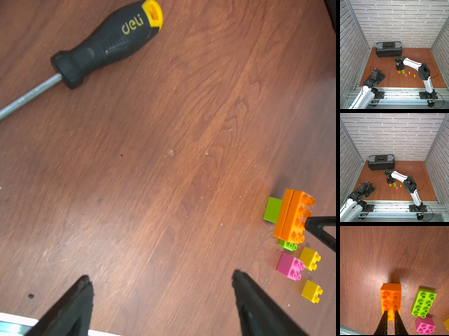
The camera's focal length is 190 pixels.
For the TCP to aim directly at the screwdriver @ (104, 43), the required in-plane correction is 4.2 cm left and 10.3 cm up.
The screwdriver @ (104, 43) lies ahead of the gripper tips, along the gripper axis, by 8.9 cm.
